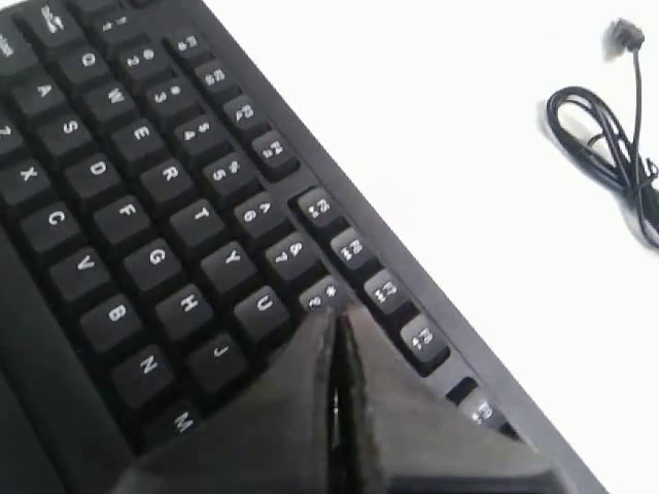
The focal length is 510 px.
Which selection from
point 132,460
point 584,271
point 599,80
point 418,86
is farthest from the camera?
point 599,80

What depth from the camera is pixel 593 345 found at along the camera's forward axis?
21.0cm

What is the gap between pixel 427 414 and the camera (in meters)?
0.070

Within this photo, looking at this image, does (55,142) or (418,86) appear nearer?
(55,142)

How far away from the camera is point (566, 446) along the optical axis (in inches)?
6.52

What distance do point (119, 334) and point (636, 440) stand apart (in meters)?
0.193

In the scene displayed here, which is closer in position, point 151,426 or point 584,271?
point 151,426

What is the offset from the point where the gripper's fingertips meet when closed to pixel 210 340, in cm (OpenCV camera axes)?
(-3.9, 0.2, 4.0)

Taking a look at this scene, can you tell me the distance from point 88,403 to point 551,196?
0.207m

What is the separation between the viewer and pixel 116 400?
14.8 cm

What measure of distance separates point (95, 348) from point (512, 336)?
0.152 m

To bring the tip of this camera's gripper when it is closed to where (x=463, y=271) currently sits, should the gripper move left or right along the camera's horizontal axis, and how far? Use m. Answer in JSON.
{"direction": "right", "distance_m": 0.055}

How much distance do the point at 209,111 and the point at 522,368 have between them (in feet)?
0.517

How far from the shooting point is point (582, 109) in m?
0.265

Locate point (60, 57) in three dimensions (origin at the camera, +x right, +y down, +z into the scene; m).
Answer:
(-0.101, -0.064, 0.192)

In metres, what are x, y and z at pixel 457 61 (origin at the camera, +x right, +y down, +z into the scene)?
(0.067, -0.086, 0.265)

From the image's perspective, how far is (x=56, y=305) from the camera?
0.156 meters

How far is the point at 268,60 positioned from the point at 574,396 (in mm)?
195

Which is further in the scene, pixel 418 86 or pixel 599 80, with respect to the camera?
pixel 599 80

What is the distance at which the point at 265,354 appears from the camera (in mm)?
160

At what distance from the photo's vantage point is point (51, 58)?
19.2 centimetres

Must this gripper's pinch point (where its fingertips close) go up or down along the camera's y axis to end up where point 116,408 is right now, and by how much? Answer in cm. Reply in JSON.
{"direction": "down", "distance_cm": 1.9}

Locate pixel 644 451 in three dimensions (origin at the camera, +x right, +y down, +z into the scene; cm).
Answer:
(12.0, 8.6, 19.5)

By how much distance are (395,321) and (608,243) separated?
124 mm

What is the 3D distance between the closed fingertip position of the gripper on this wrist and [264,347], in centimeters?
4.6

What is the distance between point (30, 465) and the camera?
0.458ft

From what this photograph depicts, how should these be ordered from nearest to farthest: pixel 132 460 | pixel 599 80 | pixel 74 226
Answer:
pixel 132 460, pixel 74 226, pixel 599 80
